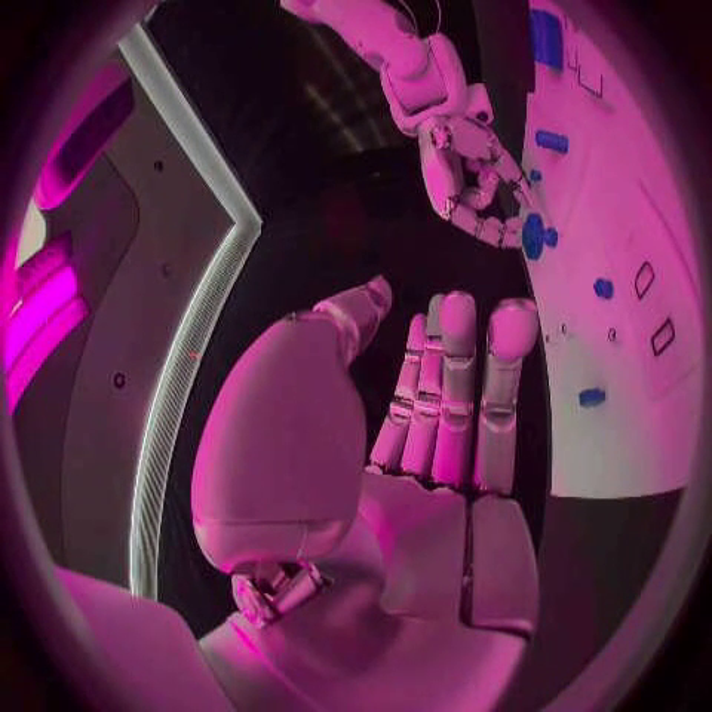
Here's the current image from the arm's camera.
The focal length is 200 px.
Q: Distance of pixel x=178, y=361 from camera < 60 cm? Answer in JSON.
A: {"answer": false}
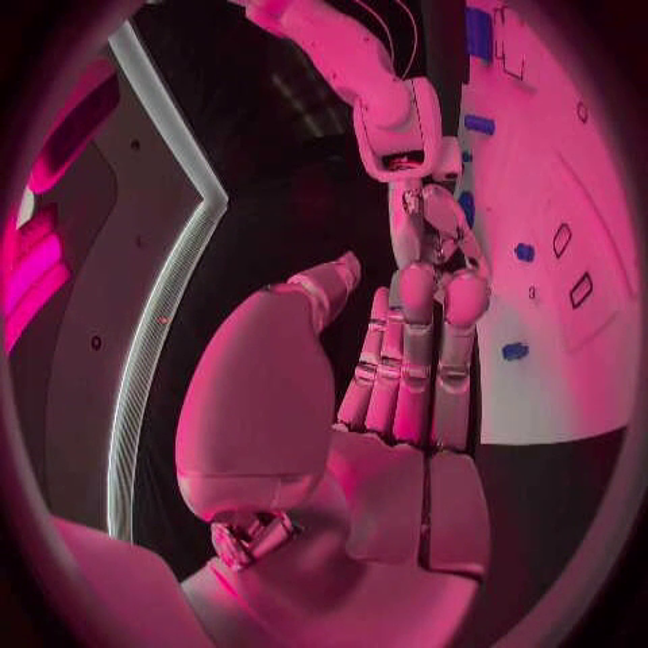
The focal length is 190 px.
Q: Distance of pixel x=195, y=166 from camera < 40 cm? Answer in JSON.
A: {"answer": false}
